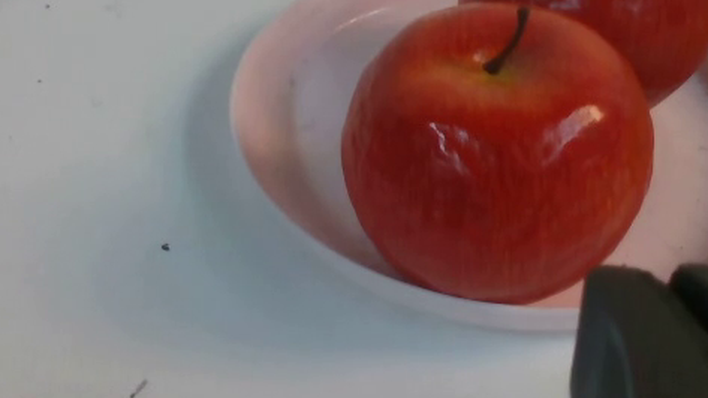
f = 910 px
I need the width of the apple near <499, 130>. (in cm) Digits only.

7.9

